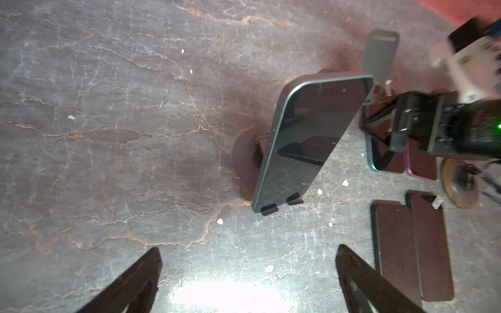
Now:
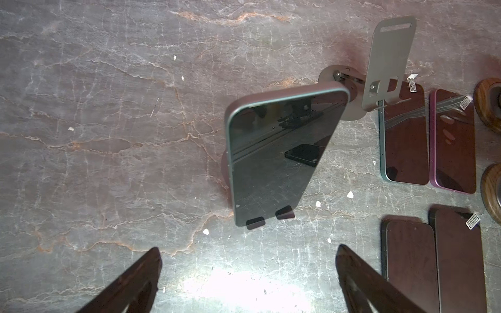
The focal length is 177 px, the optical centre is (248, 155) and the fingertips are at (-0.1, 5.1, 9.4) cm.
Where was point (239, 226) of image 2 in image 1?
[256, 212]
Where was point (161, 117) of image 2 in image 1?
[171, 108]
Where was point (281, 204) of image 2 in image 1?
[292, 191]
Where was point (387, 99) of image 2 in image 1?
[373, 100]
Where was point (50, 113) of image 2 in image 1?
[45, 100]
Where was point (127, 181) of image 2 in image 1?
[137, 172]
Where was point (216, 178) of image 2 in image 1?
[228, 169]
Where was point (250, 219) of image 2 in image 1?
[264, 206]
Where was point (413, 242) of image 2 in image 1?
[396, 222]
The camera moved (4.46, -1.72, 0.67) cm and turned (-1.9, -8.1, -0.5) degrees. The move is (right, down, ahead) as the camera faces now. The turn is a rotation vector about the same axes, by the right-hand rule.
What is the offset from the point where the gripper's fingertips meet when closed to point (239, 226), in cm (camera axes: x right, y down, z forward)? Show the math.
Match in image 1: (256, 212)
Lens distortion: small
With the camera's turn undone = (256, 212) rotated by (1.9, 8.1, 0.5) degrees = (281, 207)
Shift in x = 281 - 239 = 42 px
Pixels from centre = 281 - 248 = 33 px
Depth = (focal length * move right - pixels from centre * move ahead) / shift = (177 * 4.46 - 33 * 0.67) / 42 = (789.42 - 22.11) / 42 = 767.31 / 42 = 18.3 cm
Right of the camera: about -0.9 cm
Down from the camera: about 6.8 cm
From the fingertips = (right, down, depth) - fingertips = (-0.9, 6.8, 18.3) - (-0.1, 5.1, 9.4) = (-0.8, 1.7, 8.9) cm
If I closed now, would that point be between the fingertips? no
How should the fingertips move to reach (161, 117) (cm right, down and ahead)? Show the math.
Match in image 1: (171, 108)
Lens distortion: small
With the camera's turn undone = (171, 108) rotated by (1.9, 8.1, 0.5) degrees = (199, 104)
Shift in x = 199 - 161 = 38 px
Pixels from centre = 199 - 248 = -49 px
Depth = (focal length * move right - pixels from centre * move ahead) / shift = (177 * 4.46 - (-49) * 0.67) / 38 = (789.42 - (-32.83)) / 38 = 822.25 / 38 = 21.6 cm
Right of the camera: about -10.6 cm
Down from the camera: about -4.4 cm
From the fingertips = (right, down, depth) - fingertips = (-10.6, -4.4, 21.6) - (-0.1, 5.1, 9.4) = (-10.5, -9.5, 12.2) cm
If I closed now, would that point be between the fingertips? no
